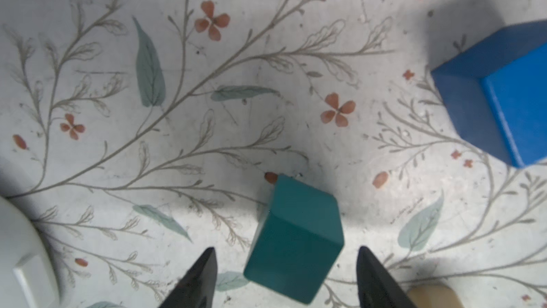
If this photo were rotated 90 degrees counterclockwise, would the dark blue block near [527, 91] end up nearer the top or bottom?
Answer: top
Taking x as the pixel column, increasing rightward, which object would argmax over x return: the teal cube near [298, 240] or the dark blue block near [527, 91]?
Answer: the dark blue block
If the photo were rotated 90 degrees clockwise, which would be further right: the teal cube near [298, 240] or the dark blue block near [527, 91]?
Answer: the dark blue block
